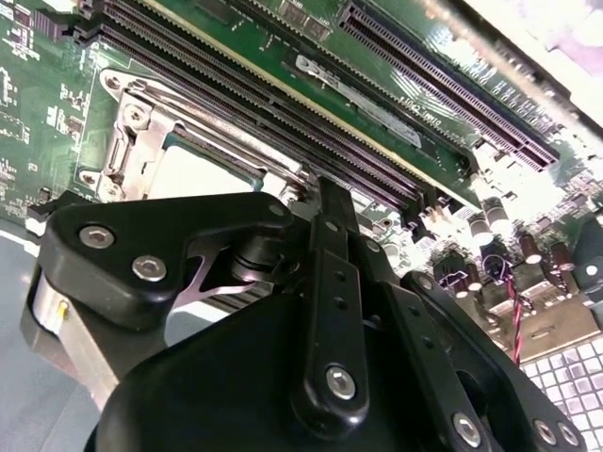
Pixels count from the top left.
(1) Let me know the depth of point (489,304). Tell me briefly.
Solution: The z-distance from the camera to point (489,304) is 18.3 centimetres.
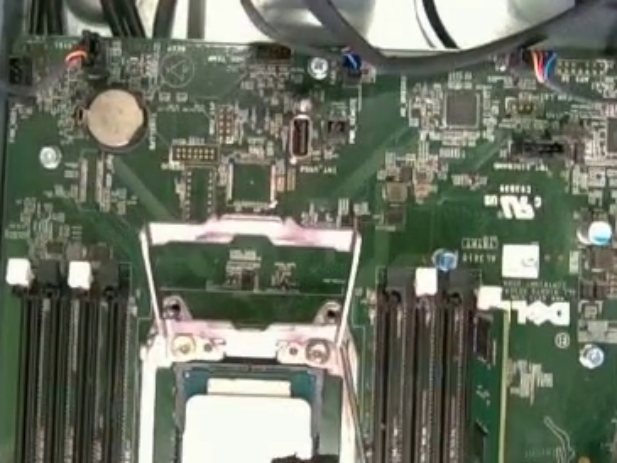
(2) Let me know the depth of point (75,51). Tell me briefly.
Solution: The z-distance from the camera to point (75,51) is 21.3 centimetres.
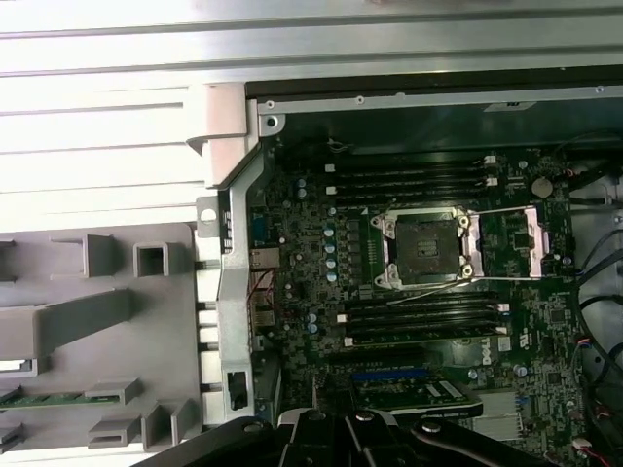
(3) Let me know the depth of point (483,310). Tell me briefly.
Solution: The z-distance from the camera to point (483,310) is 35.7 centimetres.
